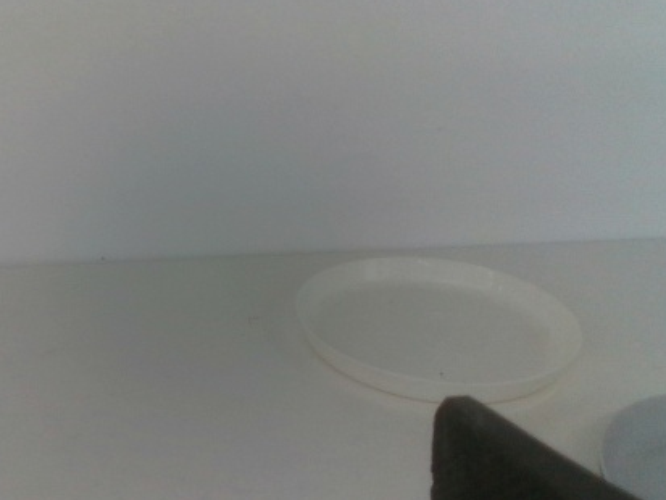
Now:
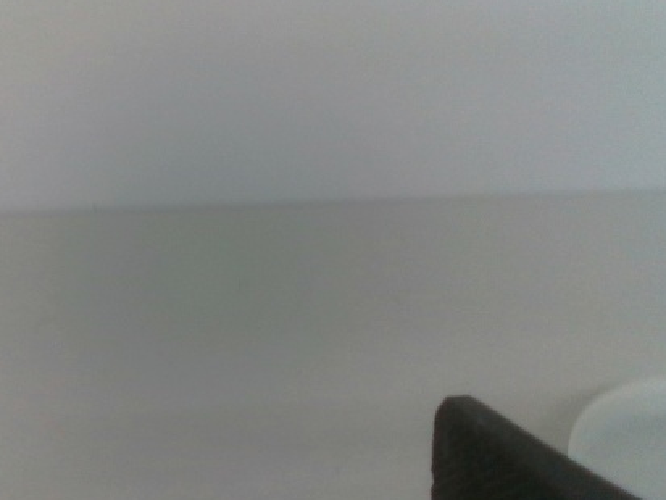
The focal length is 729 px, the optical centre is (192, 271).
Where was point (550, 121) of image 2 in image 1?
[546, 166]
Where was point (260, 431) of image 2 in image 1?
[270, 446]
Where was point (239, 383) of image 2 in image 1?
[247, 404]
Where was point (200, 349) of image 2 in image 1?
[207, 375]
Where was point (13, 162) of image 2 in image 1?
[22, 210]
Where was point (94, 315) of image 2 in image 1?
[99, 347]
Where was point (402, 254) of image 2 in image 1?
[408, 292]
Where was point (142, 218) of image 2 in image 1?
[148, 266]
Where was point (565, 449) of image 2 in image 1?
[589, 459]
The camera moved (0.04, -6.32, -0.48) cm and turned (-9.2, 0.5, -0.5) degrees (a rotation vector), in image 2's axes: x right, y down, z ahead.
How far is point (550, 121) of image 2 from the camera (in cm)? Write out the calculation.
Match in image 1: (546, 166)
Lens distortion: small
Corrected for the turn = (546, 166) rotated by (9.2, -0.5, 0.5) degrees = (552, 47)
Shift in y = 47 - 121 = -74 px
Pixels from centre = 47 - 271 = -224 px
Depth = (focal length · move down - pixels from centre · move ahead) / shift = (729 · (-6.32) - (-224) · (-0.48)) / (-74) = (-4607.28 - 107.52) / (-74) = -4714.8 / (-74) = 63.7 cm
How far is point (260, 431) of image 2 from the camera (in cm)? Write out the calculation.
Match in image 1: (270, 446)
Lens distortion: small
Corrected for the turn = (270, 446) rotated by (9.2, -0.5, 0.5) degrees = (261, 326)
Shift in y = 326 - 431 = -105 px
Pixels from centre = 326 - 271 = 55 px
Depth = (focal length · move down - pixels from centre · move ahead) / shift = (729 · (-6.32) - 55 · (-0.48)) / (-105) = (-4607.28 - (-26.4)) / (-105) = -4580.88 / (-105) = 43.6 cm
